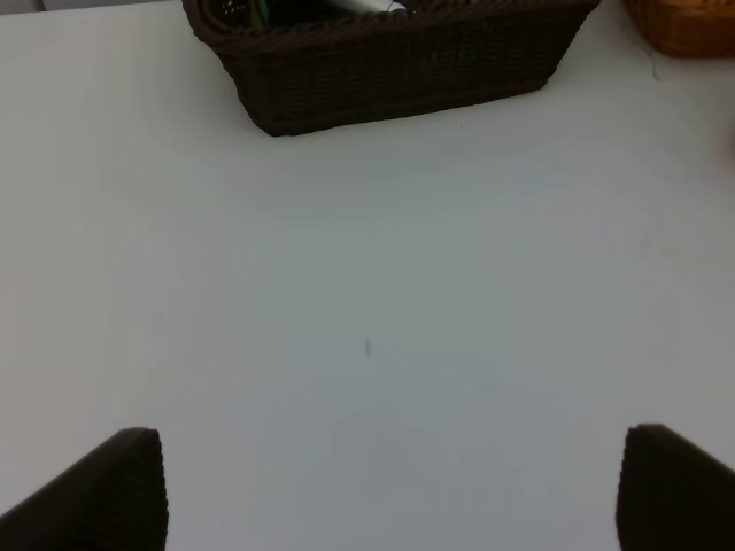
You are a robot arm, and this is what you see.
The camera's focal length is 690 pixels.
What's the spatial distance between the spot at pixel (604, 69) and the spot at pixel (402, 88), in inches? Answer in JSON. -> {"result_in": 7.4}
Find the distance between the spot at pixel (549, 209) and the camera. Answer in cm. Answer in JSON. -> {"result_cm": 49.0}
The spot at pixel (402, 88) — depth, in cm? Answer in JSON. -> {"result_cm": 51.3}
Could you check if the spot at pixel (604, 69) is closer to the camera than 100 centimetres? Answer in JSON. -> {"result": true}
